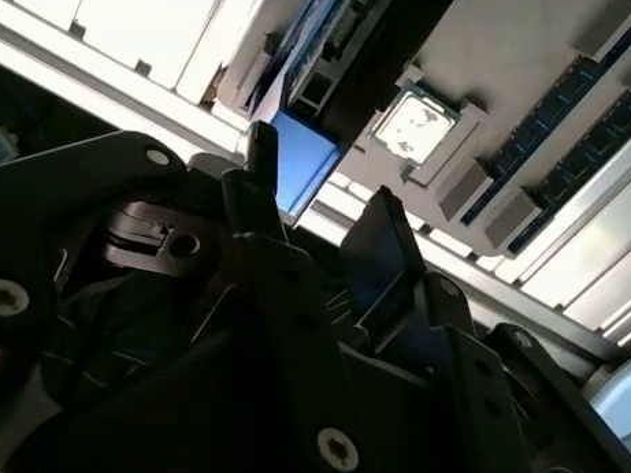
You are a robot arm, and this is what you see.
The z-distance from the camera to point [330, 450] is 7 centimeters.
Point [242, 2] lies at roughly 28 centimeters from the camera.
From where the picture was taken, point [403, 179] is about 32 centimeters away.
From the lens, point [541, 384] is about 11 centimeters away.
